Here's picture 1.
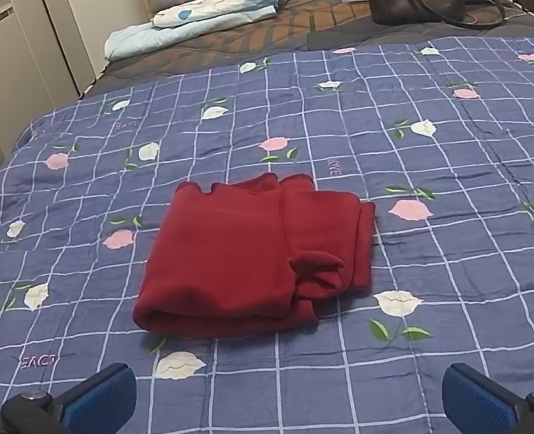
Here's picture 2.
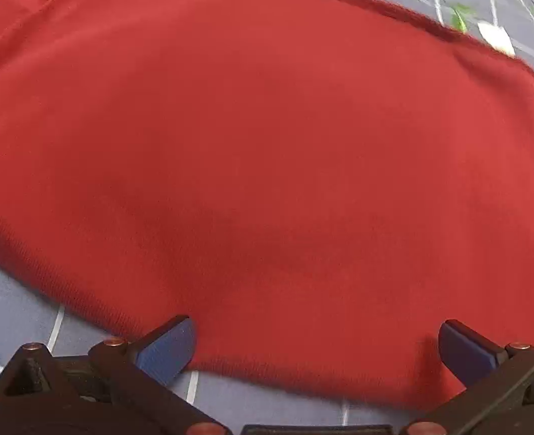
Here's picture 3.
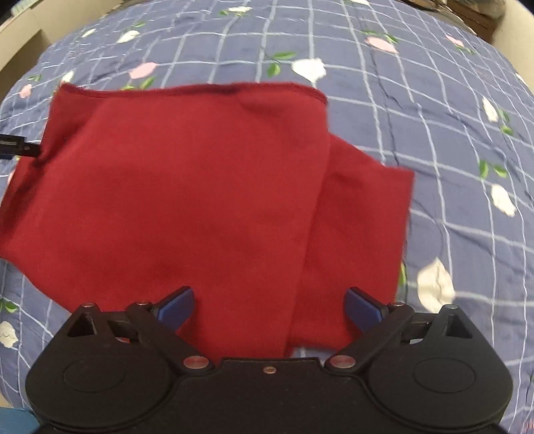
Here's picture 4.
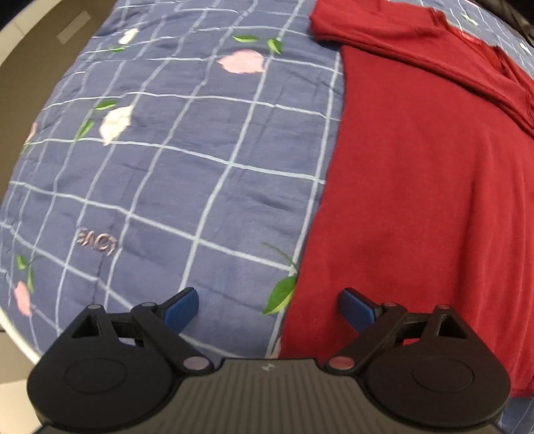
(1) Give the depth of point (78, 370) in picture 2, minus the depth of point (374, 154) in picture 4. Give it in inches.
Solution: -3.8 in.
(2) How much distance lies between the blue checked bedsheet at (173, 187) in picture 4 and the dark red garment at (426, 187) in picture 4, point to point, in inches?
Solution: 8.1 in.
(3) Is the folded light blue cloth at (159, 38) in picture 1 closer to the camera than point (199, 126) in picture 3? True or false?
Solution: False.
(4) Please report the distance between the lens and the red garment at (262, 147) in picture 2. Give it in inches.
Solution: 7.3 in.
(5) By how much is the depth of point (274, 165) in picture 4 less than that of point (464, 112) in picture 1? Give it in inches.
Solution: 24.0 in.
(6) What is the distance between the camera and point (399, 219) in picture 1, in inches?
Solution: 24.2 in.
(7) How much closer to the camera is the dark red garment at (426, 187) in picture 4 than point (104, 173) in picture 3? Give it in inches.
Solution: 1.6 in.
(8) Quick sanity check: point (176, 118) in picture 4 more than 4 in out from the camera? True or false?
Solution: True.
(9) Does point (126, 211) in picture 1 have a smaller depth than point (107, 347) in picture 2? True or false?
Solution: False.
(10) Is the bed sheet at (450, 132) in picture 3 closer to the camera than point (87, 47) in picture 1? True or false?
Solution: True.
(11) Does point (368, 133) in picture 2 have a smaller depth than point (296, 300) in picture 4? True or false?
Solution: False.
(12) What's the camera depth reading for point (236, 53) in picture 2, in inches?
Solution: 8.1 in.
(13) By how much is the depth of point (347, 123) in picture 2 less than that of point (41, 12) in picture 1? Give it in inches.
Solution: 68.8 in.
